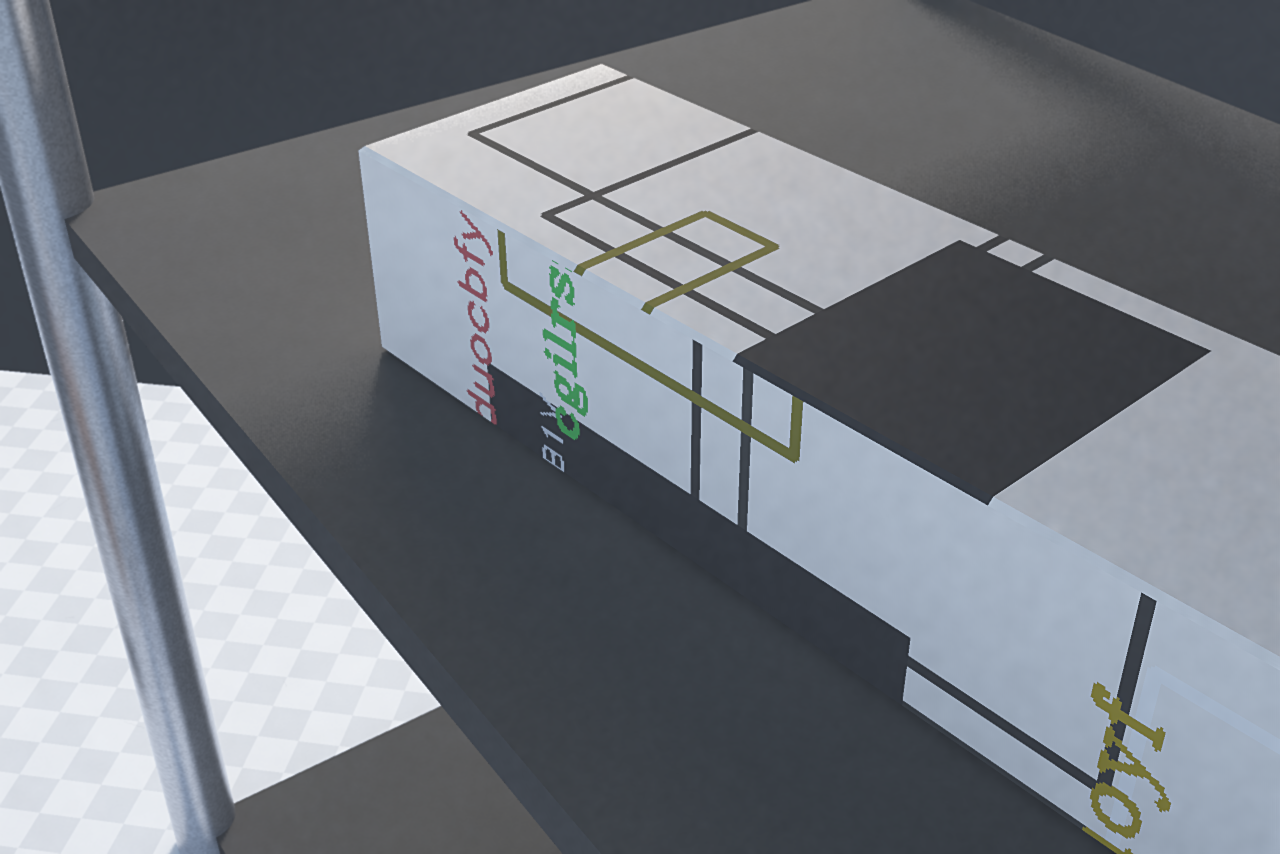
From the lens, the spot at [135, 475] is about 34 cm away.
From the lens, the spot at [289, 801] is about 42 cm away.
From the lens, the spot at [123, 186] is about 31 cm away.
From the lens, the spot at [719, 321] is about 20 cm away.
